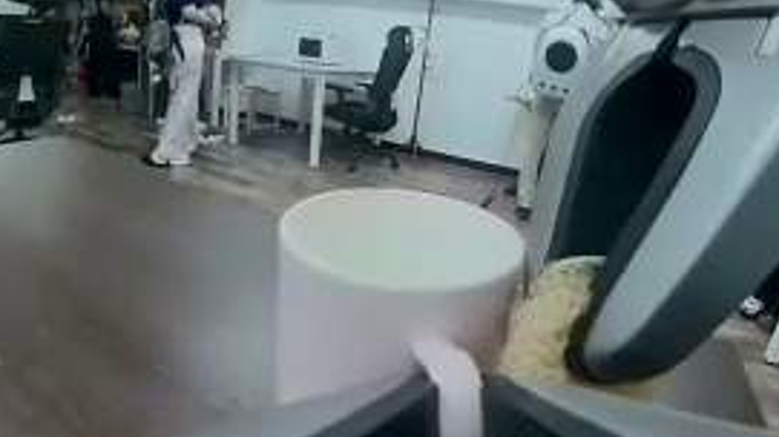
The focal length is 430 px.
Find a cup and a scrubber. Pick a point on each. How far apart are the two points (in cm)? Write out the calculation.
Cup: pixel (392, 297), depth ≈ 10.1 cm
Scrubber: pixel (553, 320), depth ≈ 9.7 cm
Difference across the image ≈ 3.8 cm
Depth difference = 10.1 − 9.7 = 0.4 cm
Straight-line distance = √(difference across the image² + depth difference²) = √(3.8² + 0.4²) = 3.8 cm
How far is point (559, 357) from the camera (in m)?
0.096
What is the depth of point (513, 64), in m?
3.462
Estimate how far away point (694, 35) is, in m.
0.106
